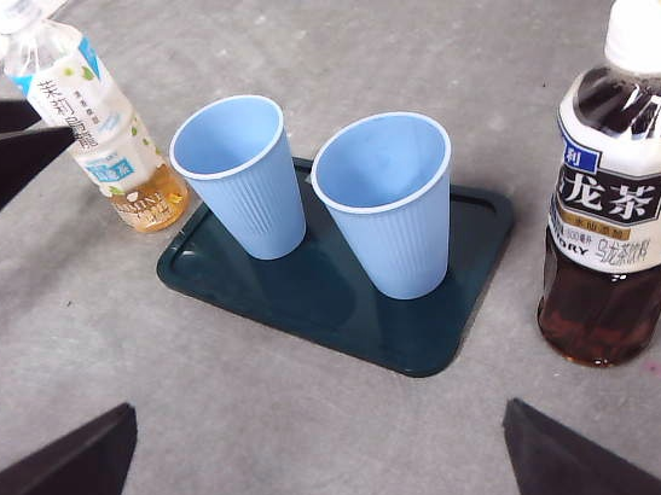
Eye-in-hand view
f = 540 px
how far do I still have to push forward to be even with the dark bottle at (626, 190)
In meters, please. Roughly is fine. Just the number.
0.11
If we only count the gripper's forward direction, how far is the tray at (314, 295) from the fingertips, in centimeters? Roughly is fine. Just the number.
28
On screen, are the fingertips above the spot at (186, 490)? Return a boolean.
True
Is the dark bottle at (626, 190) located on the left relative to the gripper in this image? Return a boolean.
False
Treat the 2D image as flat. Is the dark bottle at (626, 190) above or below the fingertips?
Above
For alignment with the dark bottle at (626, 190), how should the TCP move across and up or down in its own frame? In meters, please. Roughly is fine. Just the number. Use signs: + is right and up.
[0.12, 0.03]
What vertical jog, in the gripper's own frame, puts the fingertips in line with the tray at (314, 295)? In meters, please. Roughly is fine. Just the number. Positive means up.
-0.08
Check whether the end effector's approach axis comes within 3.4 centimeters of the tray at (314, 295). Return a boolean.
False
